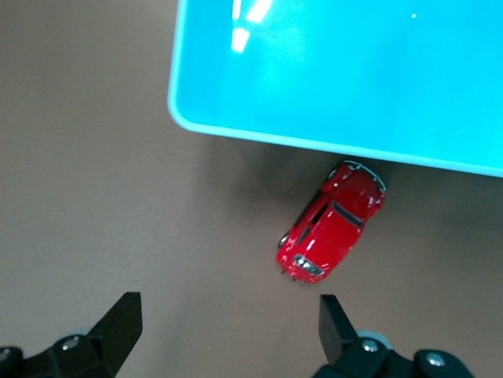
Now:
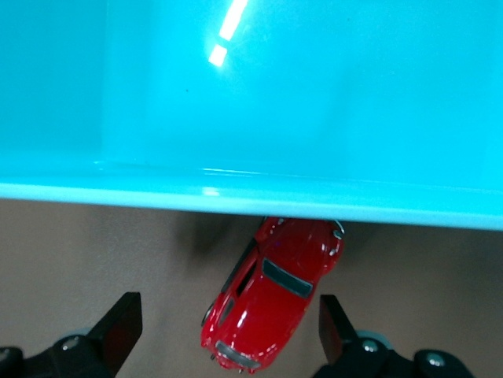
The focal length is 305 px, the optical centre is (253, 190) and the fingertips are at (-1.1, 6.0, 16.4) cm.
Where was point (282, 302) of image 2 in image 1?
[344, 230]
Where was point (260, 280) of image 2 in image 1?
[330, 214]
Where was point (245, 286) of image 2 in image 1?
[319, 218]
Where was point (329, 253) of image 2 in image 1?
[376, 201]
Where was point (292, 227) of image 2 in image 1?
[352, 182]
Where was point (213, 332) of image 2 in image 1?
[292, 249]
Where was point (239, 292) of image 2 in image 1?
[314, 222]
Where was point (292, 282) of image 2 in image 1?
[351, 217]
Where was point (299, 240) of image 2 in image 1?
[357, 191]
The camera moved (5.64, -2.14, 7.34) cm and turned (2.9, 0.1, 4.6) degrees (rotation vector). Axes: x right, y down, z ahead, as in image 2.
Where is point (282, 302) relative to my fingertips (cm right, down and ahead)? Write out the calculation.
In image 1: (344, 230)
Lens distortion: small
Without the rotation = (344, 230) rotated by (-2.9, -0.1, -4.6) degrees = (348, 238)
Disparity in x = 348 - 282 = 66 px
Pixels from centre = 348 - 253 = 95 px
Depth = (focal length * move right - pixels from centre * move ahead) / disparity = (305 * 5.64 - 95 * 7.34) / 66 = (1720.2 - 697.3) / 66 = 1022.9 / 66 = 15.5 cm
Right of the camera = (x - centre x) * depth / focal length = (282 - 253) * 15.5 / 305 = 1.5 cm
Down from the camera = (y - centre y) * depth / focal length = (302 - 190) * 15.5 / 305 = 5.7 cm
From the fingertips = (right, down, depth) - fingertips = (1.5, 5.7, 15.5) - (-1.1, 6.0, 16.4) = (2.6, -0.3, -0.9) cm
Would the fingertips close on that exact spot? maybe
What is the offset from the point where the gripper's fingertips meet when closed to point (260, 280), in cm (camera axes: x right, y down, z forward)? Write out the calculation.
In image 1: (330, 214)
Lens distortion: small
Without the rotation = (330, 214) rotated by (-2.9, -0.1, -4.6) degrees = (332, 223)
Disparity in x = 332 - 260 = 72 px
Pixels from centre = 332 - 253 = 79 px
Depth = (focal length * move right - pixels from centre * move ahead) / disparity = (305 * 5.64 - 79 * 7.34) / 72 = (1720.2 - 579.86) / 72 = 1140.34 / 72 = 15.8 cm
Right of the camera = (x - centre x) * depth / focal length = (260 - 253) * 15.8 / 305 = 0.4 cm
Down from the camera = (y - centre y) * depth / focal length = (280 - 190) * 15.8 / 305 = 4.7 cm
From the fingertips = (right, down, depth) - fingertips = (0.4, 4.7, 15.8) - (-1.1, 6.0, 16.4) = (1.5, -1.3, -0.6) cm
Would the fingertips close on that exact spot? maybe
